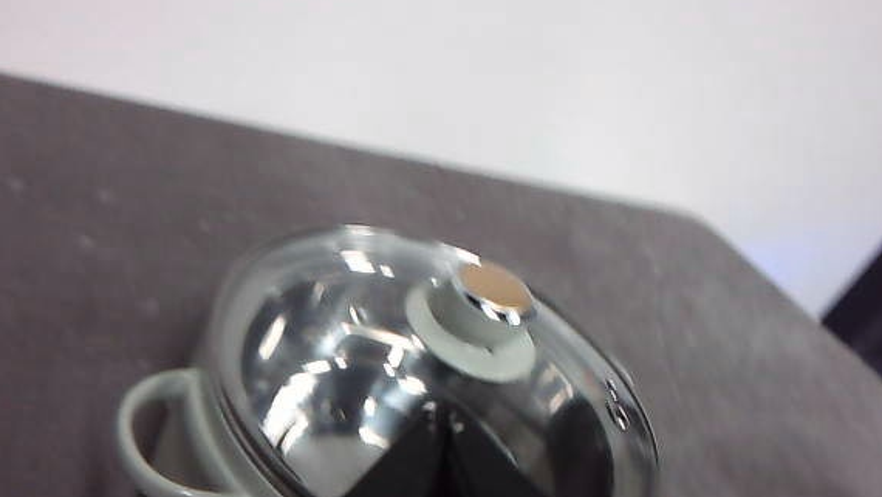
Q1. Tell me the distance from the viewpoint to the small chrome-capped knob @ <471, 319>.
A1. The small chrome-capped knob @ <471, 319> sits about 12.4 inches away.

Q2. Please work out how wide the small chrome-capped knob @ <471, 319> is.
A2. That'd be about 2.1 inches.

